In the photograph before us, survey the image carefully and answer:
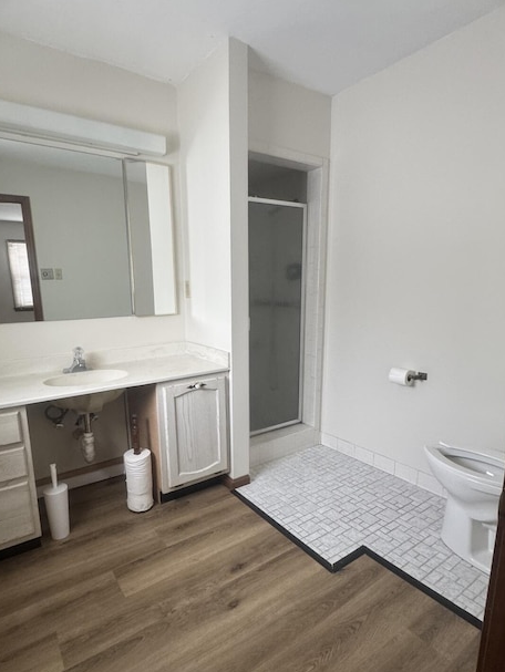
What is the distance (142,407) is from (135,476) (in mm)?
413

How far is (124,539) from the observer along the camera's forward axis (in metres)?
1.79

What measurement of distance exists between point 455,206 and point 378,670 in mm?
2146

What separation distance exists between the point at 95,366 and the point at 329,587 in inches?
68.6

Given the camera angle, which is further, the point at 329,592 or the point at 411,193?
the point at 411,193

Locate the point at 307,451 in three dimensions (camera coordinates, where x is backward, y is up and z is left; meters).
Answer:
(-2.86, -0.93, -0.42)

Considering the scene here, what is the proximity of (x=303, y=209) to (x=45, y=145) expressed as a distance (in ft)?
5.70

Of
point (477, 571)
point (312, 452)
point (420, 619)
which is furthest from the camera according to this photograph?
point (312, 452)

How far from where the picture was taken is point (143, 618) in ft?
4.42

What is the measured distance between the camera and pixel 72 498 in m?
2.14

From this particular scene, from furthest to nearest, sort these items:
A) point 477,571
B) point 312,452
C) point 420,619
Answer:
point 312,452
point 477,571
point 420,619

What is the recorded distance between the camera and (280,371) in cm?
317

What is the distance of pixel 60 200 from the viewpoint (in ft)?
6.91

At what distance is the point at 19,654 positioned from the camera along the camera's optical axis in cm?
118

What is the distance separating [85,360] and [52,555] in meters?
1.06

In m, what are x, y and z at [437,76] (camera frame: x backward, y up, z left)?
(-2.12, 1.37, -0.98)

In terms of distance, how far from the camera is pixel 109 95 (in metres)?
2.20

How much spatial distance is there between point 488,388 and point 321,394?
1188mm

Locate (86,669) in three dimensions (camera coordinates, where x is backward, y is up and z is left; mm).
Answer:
(-1150, -1157, 574)

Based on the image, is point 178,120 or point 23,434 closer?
point 23,434

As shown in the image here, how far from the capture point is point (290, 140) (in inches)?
100.0

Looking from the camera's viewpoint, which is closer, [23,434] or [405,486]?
[23,434]

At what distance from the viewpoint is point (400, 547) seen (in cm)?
177
